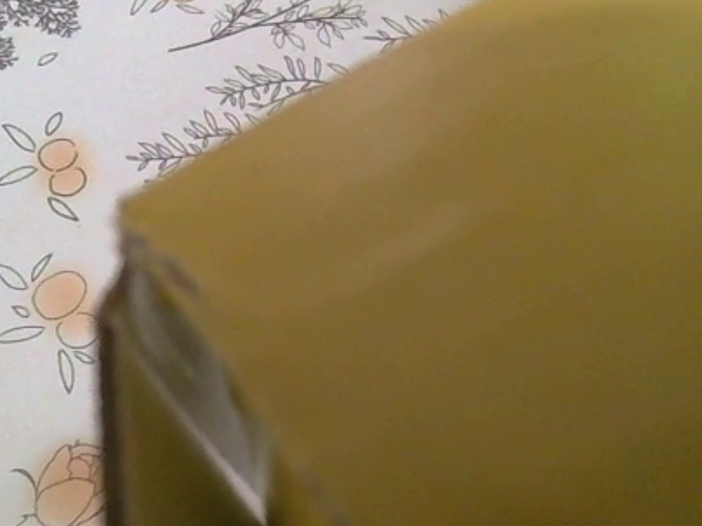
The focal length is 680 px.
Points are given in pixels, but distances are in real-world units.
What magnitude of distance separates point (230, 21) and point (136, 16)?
0.03m

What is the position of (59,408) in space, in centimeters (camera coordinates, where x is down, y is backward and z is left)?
(3.3, -14.7, 6.5)

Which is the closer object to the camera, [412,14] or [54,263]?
[54,263]

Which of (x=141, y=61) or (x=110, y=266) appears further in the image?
(x=141, y=61)

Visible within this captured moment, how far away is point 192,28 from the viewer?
0.18 meters

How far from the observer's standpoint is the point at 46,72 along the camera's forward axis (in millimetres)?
177

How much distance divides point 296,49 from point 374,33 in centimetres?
2.2

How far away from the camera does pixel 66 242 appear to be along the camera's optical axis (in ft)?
0.53

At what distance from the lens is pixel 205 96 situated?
17.8cm

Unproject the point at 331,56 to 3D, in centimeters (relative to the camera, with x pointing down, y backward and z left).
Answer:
(-5.5, -18.5, 0.6)

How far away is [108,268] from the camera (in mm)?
159

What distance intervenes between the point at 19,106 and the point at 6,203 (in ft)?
0.09

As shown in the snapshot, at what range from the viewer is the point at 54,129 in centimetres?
17.1

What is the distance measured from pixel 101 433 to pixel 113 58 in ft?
0.32

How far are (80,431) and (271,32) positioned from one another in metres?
0.11

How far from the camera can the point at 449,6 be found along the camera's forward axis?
193 mm

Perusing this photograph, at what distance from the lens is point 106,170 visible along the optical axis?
0.17 meters

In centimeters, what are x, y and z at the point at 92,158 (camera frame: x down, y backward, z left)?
(-2.6, -16.9, 6.5)

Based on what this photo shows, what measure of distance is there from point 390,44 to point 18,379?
0.415 feet

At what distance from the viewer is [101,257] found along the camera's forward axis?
160 mm
